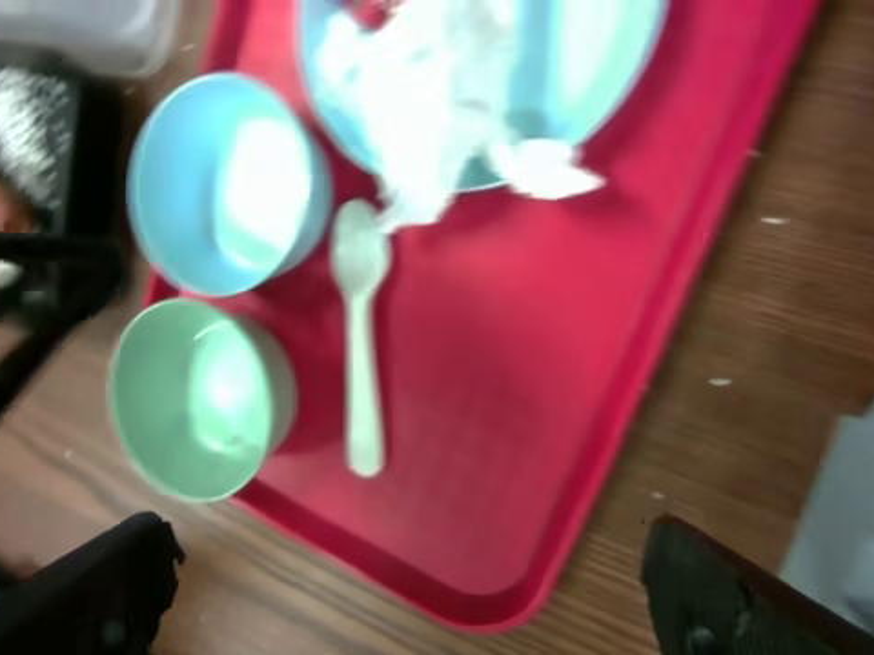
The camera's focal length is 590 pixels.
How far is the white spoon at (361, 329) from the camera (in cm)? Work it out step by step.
Actual size ≈ 16.0 cm
Edge pixels: (361, 201), (361, 475)
Size in the image = 475 - 201 = 274 px
Depth = focal length × actual size / size in the image = 590 × 16.0 / 274 = 34.5 cm
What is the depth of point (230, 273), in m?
0.361
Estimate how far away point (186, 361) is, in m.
0.389
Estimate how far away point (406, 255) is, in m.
0.336
